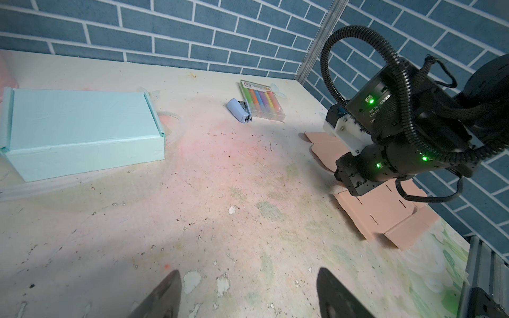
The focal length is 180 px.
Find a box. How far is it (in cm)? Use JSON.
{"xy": [67, 131], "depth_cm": 21.3}
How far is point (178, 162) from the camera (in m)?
0.29
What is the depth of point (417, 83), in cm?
18.7
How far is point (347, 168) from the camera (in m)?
0.30
